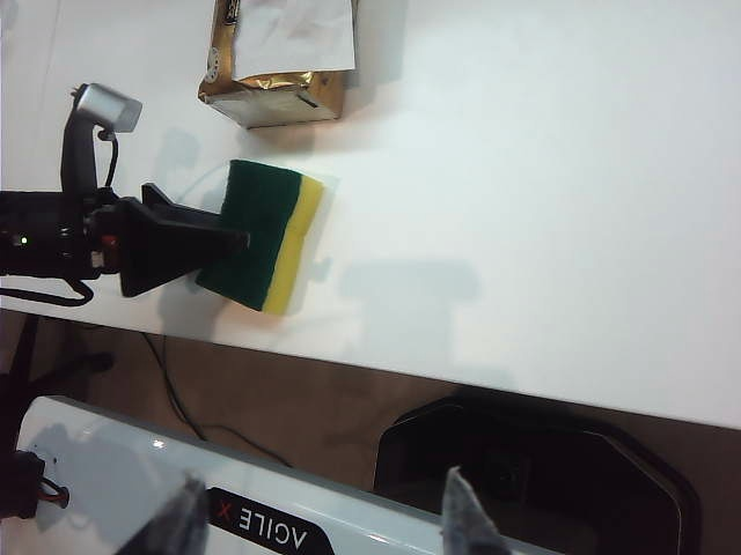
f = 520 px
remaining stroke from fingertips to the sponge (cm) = 27
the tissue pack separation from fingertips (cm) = 32
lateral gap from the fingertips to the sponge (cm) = 8 to the left
